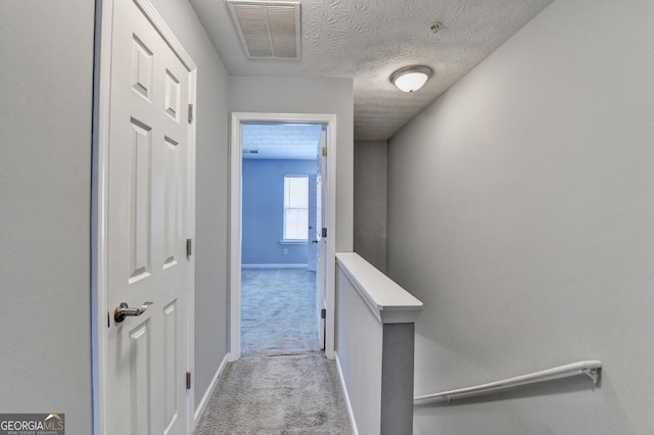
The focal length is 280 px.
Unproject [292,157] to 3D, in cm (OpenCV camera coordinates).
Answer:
(-78, -137, 644)

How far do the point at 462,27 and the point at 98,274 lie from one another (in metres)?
2.26

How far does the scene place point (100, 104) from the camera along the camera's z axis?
2.86 ft

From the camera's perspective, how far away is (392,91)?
279cm

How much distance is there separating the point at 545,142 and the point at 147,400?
7.80 feet

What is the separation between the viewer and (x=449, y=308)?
8.86ft

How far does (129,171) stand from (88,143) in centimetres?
18

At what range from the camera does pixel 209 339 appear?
1.95 meters

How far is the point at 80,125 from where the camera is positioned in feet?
2.69

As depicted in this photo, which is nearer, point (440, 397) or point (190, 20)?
point (190, 20)

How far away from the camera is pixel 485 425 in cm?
207

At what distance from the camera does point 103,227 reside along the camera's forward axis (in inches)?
35.0

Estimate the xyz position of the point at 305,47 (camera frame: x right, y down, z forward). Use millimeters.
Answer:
(-155, -1197, 1983)

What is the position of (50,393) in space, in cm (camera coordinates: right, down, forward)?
(-71, 45, 72)

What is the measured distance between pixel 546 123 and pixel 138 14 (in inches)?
81.3

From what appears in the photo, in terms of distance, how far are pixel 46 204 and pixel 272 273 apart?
5.52 m

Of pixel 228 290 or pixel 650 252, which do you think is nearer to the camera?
pixel 650 252

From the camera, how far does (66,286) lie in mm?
775

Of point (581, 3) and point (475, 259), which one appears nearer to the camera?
point (581, 3)

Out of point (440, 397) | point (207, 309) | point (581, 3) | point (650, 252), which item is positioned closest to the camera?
point (650, 252)

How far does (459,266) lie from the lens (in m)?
2.54

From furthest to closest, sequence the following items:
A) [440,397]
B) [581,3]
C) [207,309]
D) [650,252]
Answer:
[440,397], [207,309], [581,3], [650,252]

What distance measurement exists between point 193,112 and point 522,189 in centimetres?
207
